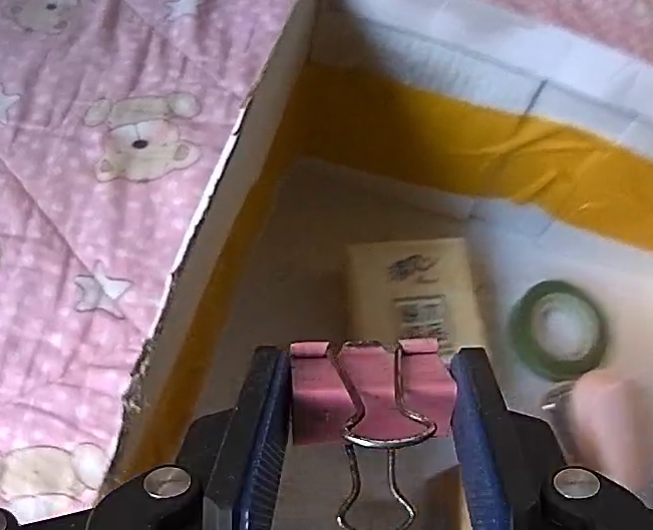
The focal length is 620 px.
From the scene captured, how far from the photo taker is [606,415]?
220mm

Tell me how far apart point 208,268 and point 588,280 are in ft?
0.663

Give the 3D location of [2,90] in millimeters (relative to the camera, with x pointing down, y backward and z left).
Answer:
(-90, -294, 177)

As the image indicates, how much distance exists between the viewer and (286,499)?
227 millimetres

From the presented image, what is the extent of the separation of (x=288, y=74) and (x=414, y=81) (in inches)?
2.07

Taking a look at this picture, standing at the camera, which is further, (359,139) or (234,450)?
(359,139)

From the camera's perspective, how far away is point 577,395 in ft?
0.747

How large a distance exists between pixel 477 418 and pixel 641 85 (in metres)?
0.163

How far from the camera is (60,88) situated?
300mm

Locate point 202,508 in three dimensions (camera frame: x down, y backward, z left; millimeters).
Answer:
(34, -81, 18)

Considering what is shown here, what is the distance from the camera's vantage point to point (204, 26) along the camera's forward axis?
1.096ft

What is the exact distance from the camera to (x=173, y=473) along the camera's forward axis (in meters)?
0.084

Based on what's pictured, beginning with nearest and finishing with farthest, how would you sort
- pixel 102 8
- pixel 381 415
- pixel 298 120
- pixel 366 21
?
pixel 381 415 → pixel 366 21 → pixel 298 120 → pixel 102 8

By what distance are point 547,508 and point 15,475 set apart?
209mm

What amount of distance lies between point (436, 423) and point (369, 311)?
0.121 m

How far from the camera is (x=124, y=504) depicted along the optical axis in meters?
0.077

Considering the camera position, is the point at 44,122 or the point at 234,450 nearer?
the point at 234,450

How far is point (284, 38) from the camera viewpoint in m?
0.174

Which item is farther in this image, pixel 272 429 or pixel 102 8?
pixel 102 8

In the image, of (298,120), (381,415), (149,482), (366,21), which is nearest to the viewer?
(149,482)

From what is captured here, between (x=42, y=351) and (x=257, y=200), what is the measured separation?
0.111 metres

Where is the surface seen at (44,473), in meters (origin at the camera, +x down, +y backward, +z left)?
(0.083, -0.215, 0.110)

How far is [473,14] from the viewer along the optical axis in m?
0.195
